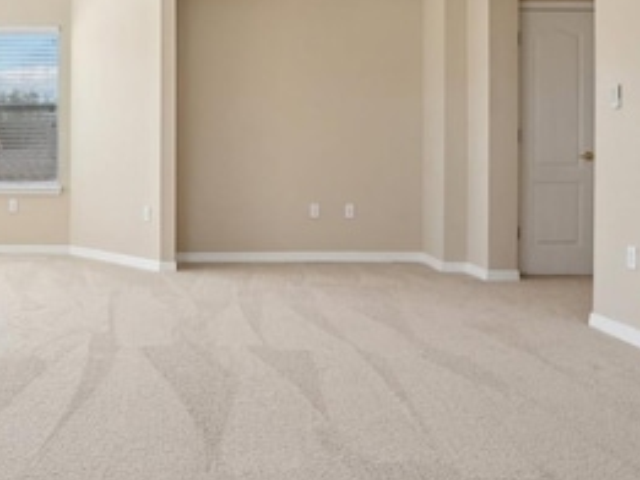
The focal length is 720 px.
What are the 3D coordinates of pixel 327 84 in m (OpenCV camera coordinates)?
(0.04, -1.42, 6.52)

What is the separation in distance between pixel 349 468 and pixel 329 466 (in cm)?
6

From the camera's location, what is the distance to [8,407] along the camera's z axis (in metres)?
2.69

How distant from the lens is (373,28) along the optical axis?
6.55m

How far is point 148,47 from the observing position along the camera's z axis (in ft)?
18.9

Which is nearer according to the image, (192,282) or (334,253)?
(192,282)

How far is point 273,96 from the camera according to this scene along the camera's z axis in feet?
21.1

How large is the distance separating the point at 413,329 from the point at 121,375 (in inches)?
70.2

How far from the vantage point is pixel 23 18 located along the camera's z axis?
242 inches

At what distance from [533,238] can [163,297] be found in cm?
315

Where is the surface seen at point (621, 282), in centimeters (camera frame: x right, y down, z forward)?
(156, 20, 438)

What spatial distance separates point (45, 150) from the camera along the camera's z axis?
640cm

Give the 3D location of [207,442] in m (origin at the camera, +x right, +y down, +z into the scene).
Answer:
(-0.41, 0.69, 2.56)

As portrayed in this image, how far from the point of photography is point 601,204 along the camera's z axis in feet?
14.8

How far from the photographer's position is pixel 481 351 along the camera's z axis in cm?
392

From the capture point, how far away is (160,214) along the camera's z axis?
582 centimetres

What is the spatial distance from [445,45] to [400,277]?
199 centimetres

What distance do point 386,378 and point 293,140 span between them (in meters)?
3.52

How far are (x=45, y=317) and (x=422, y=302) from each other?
2.46 meters
